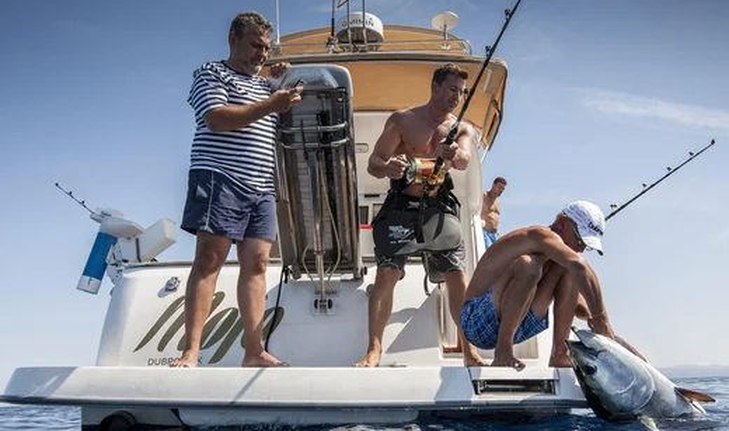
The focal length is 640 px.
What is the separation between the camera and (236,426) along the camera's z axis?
139 inches

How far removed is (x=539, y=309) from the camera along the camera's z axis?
4.01m

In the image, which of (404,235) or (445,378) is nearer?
(445,378)

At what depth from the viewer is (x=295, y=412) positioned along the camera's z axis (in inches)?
134

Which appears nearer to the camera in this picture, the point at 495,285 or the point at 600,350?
the point at 600,350

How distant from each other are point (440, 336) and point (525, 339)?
69 centimetres

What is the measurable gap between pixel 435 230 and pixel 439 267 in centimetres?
27

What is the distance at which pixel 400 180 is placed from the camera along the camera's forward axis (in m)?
4.23

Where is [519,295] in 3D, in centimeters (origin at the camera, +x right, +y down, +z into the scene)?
(91, 47, 374)

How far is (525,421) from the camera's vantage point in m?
3.64

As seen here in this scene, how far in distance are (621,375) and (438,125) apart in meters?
2.02

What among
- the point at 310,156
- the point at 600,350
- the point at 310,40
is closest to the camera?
the point at 600,350

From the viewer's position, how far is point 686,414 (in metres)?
3.48

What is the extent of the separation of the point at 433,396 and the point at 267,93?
1.99 m

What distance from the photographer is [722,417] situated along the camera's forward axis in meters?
4.12

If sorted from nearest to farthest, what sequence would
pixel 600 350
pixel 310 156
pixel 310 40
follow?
pixel 600 350 < pixel 310 156 < pixel 310 40

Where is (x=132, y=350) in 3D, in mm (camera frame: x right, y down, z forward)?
(-1590, 924, 4438)

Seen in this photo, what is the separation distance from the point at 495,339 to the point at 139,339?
2421 mm

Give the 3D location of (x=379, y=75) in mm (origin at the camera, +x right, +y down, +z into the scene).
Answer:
(133, -1244, 5752)

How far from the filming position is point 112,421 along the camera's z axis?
12.0 feet

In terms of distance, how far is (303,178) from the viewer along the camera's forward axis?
13.3 feet

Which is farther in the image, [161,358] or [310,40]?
[310,40]

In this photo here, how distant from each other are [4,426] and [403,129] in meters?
6.03
